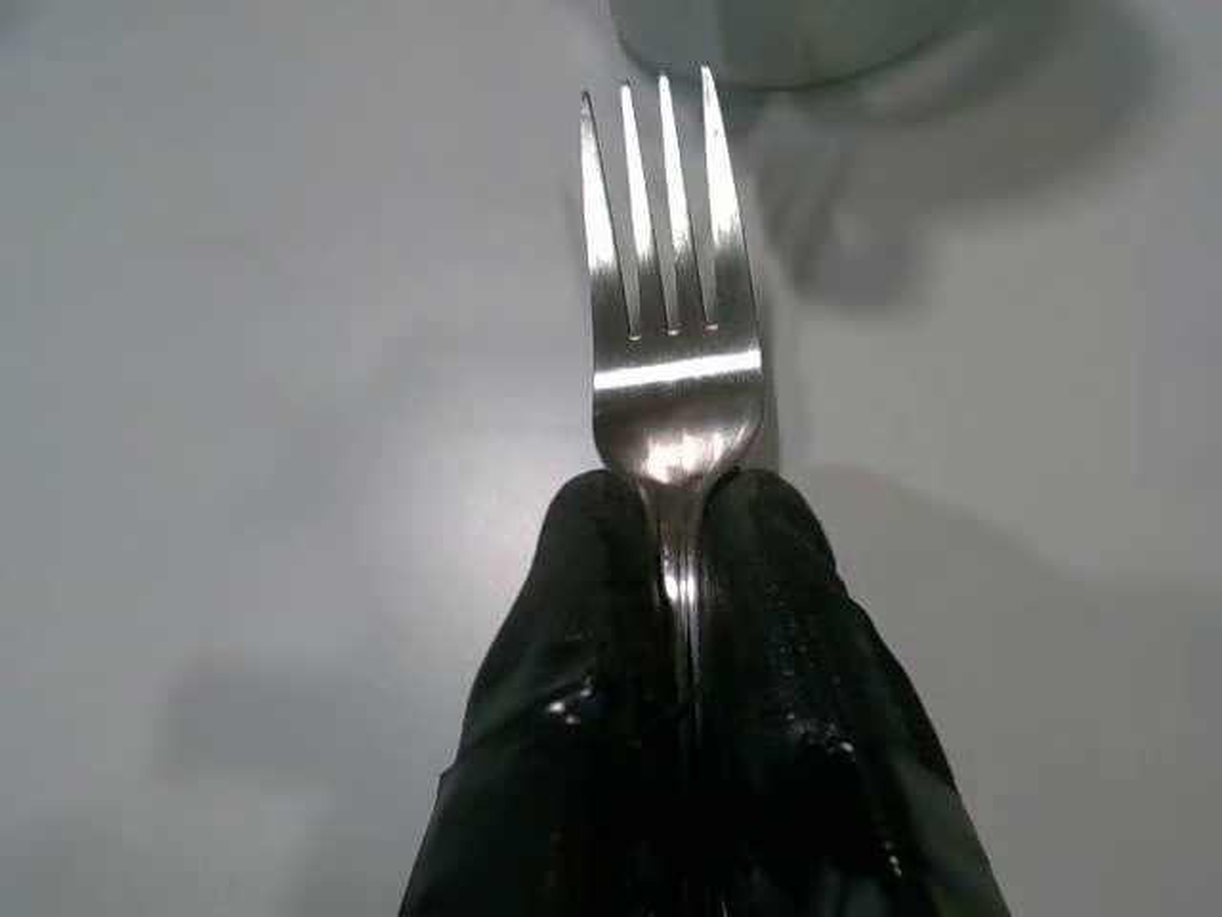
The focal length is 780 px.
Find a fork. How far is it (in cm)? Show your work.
Position in the image: (680, 367)
Opposite edges: (601, 453), (750, 446)
Span in pixels = √((750 - 601)² + (453 - 446)²) = 149 px
Physical span ≈ 2.0 cm
Depth = focal length × physical span / span in pixels = 780 × 2.0 / 149 = 10.5 cm
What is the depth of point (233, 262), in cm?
15.6
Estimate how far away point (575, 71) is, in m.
0.163
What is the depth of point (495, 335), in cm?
13.7
